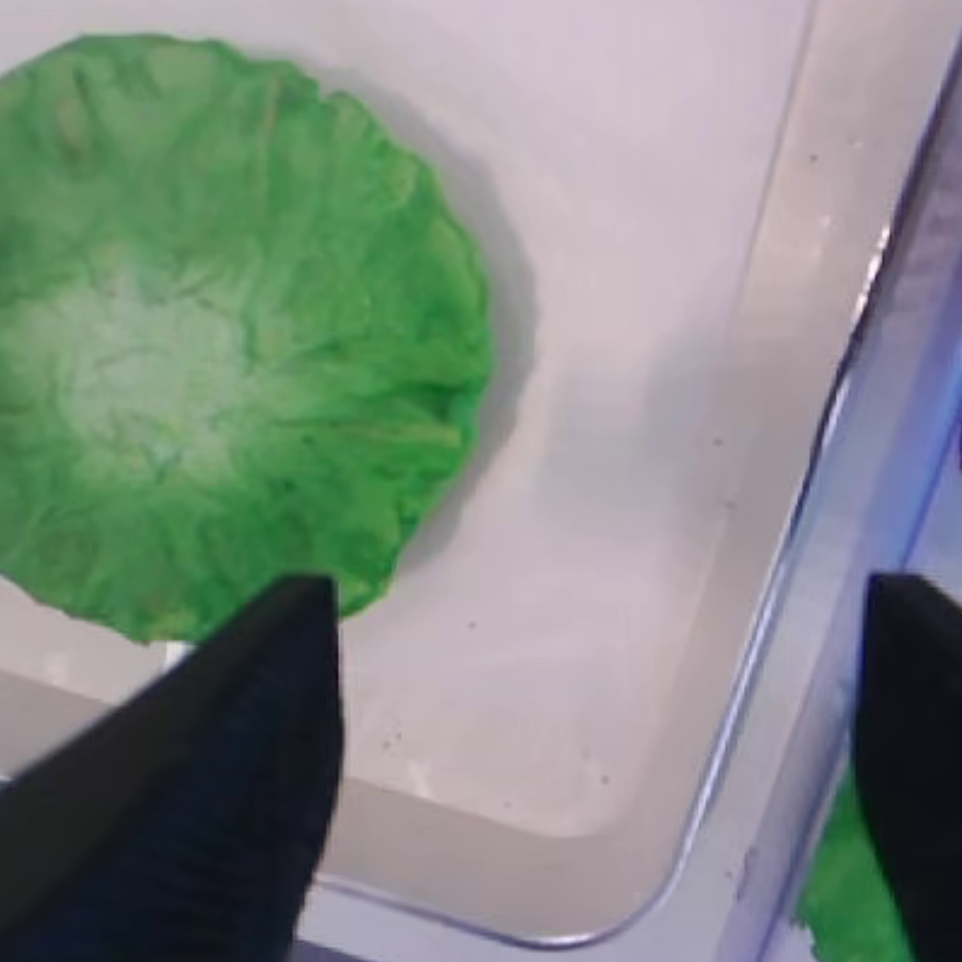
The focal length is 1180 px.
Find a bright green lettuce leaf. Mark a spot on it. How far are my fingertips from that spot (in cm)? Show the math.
Where the fingertips would meet: pixel (597, 652), depth ≈ 12.2 cm
Bright green lettuce leaf: pixel (189, 337), depth ≈ 23.0 cm
Forward = object depth - fingertip depth = 23.0 - 12.2 = 10.8 cm
Right of the fingertips ≈ -7.9 cm
Down from the fingertips ≈ -3.9 cm
Distance = √(forward² + right² + down²) = √(10.8² + (-7.9)² + (-3.9)²) = 13.9 cm
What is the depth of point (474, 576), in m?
0.256
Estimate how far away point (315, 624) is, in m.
0.110
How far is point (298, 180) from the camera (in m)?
0.224
